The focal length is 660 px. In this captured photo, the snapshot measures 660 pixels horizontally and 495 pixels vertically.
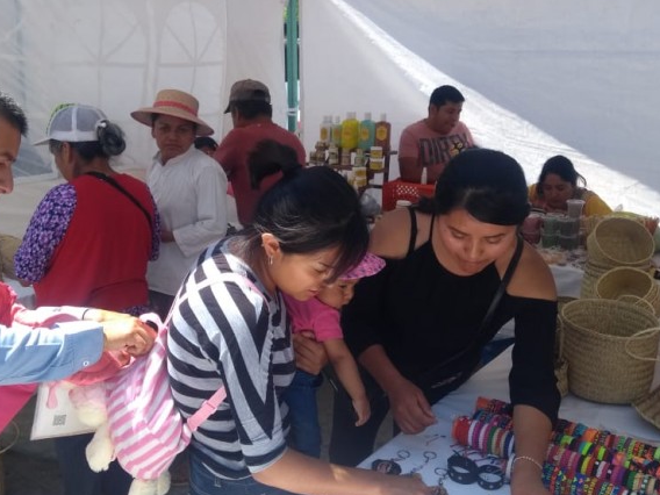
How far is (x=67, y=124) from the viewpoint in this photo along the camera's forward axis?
2302 millimetres

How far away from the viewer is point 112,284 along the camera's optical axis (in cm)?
240

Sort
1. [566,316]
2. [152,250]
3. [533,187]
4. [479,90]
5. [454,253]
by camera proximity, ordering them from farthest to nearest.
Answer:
[479,90] → [533,187] → [152,250] → [566,316] → [454,253]

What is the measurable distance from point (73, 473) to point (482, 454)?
165 centimetres

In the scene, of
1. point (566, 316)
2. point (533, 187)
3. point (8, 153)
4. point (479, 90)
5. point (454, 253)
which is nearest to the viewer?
point (8, 153)

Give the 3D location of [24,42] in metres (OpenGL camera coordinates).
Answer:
(-1.78, 1.20, -3.75)

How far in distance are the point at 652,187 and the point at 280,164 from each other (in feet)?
14.6

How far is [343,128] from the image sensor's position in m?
4.74

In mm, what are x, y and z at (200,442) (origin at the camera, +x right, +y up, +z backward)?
(-257, -384, -1314)

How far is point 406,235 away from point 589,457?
66 cm

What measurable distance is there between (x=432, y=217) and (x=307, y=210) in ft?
2.15

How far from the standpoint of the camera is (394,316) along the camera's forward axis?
1.80 meters

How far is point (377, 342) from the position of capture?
69.5 inches

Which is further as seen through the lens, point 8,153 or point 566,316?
point 566,316

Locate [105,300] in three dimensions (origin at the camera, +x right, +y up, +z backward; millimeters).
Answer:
(-820, -192, -2393)

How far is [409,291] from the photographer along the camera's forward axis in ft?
5.69

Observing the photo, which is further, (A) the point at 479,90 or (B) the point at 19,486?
(A) the point at 479,90

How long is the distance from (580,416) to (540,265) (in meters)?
0.40

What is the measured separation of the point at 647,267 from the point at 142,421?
2.12 metres

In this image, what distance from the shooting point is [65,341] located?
46.9 inches

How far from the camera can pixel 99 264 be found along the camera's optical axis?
2319 millimetres

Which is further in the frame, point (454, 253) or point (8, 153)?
point (454, 253)

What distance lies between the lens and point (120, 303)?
242 centimetres
